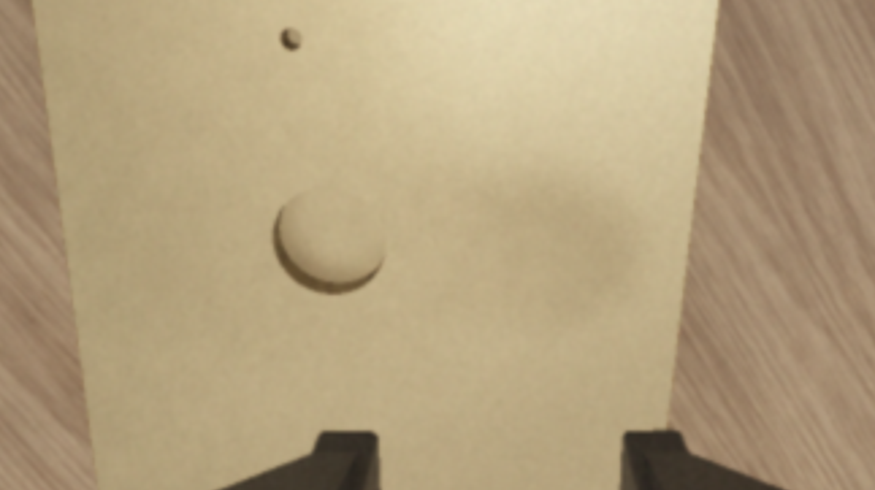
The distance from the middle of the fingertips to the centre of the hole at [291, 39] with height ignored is 3 inches.
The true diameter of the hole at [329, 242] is 1 inch.
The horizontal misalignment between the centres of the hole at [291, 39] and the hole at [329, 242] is 2 inches.
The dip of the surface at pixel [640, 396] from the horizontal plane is 0°.
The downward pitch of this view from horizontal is 70°.
